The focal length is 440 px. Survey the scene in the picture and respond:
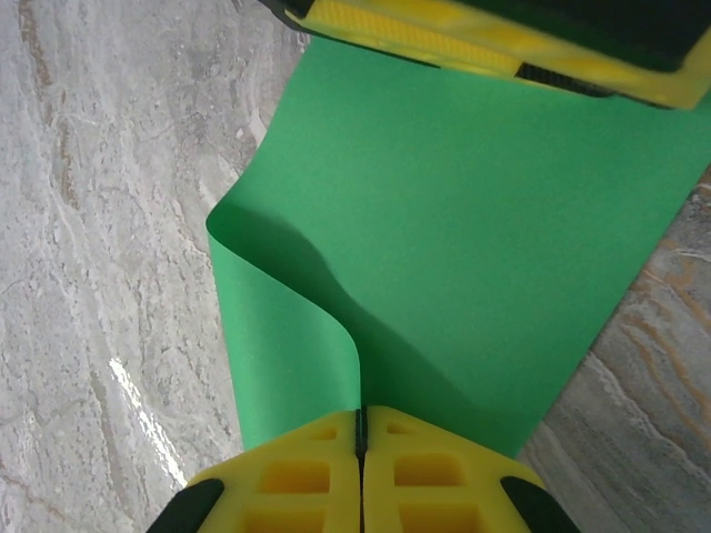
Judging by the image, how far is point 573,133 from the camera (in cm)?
8.6

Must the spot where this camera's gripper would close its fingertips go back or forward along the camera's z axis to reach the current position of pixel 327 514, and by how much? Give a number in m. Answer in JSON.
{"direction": "back", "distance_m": 0.038}

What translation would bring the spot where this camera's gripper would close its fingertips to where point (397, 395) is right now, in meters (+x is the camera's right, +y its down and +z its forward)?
(0.008, -0.006, 0.005)

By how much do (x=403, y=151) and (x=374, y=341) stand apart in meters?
0.045

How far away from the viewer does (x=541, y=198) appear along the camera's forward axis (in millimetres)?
88

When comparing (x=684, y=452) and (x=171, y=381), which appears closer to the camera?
(x=684, y=452)

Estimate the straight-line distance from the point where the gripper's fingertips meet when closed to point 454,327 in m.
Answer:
0.030

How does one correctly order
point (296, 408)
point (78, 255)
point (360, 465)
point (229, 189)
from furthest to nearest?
1. point (78, 255)
2. point (229, 189)
3. point (296, 408)
4. point (360, 465)

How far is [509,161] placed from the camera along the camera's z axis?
0.091 meters

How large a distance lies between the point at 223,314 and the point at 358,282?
0.127ft

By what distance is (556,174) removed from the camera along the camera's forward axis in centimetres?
8.7

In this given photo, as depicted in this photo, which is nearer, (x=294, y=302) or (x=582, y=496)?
(x=582, y=496)

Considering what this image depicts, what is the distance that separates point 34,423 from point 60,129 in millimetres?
108

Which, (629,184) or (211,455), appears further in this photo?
(211,455)

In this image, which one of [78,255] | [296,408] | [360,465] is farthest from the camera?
[78,255]

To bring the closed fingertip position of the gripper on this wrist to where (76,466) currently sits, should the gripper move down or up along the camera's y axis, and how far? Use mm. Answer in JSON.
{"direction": "down", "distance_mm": 31}

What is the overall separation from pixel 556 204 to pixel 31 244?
0.592 ft

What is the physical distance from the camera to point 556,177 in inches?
3.42

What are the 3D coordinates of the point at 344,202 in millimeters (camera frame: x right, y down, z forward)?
(-3, -16, 107)

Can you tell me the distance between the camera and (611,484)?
0.081 m

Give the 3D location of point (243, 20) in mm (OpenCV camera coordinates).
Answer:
(-34, -74, 128)

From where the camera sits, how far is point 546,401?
0.086 m

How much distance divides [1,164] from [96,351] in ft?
0.318

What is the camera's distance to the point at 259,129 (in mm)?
123

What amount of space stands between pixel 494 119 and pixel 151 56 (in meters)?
0.117

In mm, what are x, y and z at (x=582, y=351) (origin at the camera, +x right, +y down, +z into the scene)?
(44, 17, 84)

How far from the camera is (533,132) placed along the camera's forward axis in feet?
0.293
